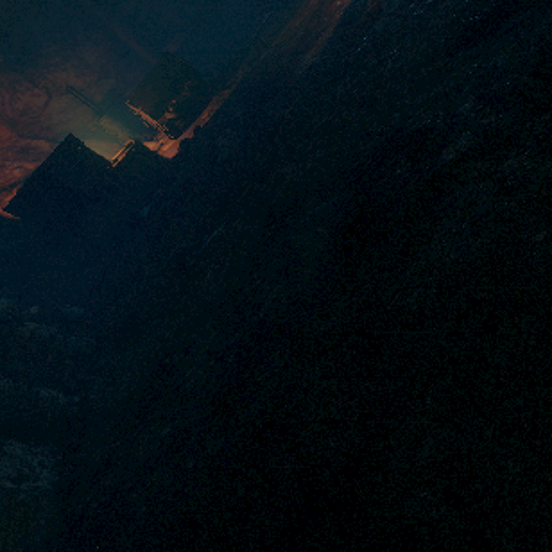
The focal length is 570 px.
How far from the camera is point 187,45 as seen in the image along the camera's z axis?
1671cm

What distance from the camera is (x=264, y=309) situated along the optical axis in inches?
187

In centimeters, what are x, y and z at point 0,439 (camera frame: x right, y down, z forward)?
(-265, 161, 651)

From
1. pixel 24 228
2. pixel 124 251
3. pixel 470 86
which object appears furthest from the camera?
pixel 24 228

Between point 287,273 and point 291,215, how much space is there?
1.09 meters

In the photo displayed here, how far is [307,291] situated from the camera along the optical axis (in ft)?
14.4

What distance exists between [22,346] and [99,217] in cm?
425

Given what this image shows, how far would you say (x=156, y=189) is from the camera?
1181 centimetres

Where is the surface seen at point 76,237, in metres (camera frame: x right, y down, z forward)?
(-3.89, -0.83, 12.62)

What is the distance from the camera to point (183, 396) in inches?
211

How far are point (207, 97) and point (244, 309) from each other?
8.94 m

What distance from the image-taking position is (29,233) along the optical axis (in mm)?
13348

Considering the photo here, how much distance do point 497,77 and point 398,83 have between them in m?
1.54

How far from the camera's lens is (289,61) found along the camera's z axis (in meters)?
9.80

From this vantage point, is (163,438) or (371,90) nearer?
(163,438)

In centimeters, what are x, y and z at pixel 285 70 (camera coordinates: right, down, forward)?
(21, -348, 963)

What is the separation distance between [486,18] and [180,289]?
4469mm

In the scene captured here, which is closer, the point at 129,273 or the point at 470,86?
the point at 470,86

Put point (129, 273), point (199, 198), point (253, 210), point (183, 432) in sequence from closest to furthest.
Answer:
1. point (183, 432)
2. point (253, 210)
3. point (199, 198)
4. point (129, 273)

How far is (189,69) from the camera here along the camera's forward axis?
512 inches

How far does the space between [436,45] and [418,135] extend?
1.41 m

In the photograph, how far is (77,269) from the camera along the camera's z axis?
41.9ft

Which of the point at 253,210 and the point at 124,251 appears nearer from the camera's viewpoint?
the point at 253,210
